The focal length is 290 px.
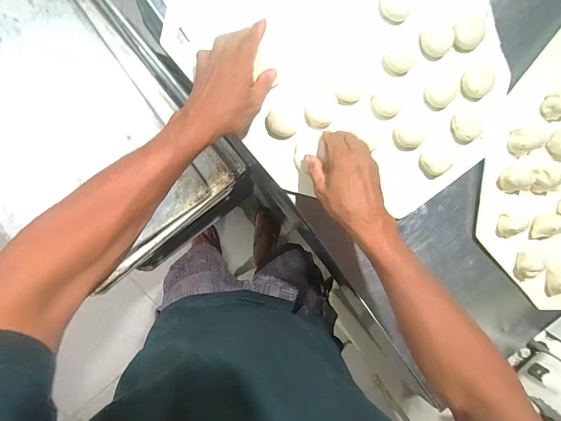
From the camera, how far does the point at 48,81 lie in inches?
19.31

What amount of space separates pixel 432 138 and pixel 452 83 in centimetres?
8.9

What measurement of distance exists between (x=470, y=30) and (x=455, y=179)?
8.72 inches

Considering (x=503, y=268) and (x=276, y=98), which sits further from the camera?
(x=503, y=268)

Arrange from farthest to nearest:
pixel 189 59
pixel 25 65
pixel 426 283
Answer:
pixel 25 65
pixel 189 59
pixel 426 283

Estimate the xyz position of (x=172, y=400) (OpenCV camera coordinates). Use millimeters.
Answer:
(-73, 129, 194)

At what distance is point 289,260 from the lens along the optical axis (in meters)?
0.756

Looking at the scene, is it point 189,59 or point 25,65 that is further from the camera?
point 25,65

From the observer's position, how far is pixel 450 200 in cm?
47.0

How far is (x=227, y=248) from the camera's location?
4.047 ft

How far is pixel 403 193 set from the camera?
0.455m

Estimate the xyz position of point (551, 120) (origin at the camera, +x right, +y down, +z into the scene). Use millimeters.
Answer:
(436, -145, 460)

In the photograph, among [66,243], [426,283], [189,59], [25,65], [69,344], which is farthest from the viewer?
[69,344]

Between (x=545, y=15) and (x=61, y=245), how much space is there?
0.739m

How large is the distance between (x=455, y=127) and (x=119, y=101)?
557mm

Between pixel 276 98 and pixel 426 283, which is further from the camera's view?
pixel 276 98

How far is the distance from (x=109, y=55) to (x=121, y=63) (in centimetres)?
2.3

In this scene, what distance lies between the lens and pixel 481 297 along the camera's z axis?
0.492 m

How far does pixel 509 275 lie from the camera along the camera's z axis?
487 mm

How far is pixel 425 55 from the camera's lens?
0.437 meters

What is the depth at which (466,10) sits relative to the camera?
43.2cm

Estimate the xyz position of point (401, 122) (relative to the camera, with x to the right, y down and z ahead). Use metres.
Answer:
(0.183, -0.134, 0.434)

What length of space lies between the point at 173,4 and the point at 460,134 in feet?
1.494
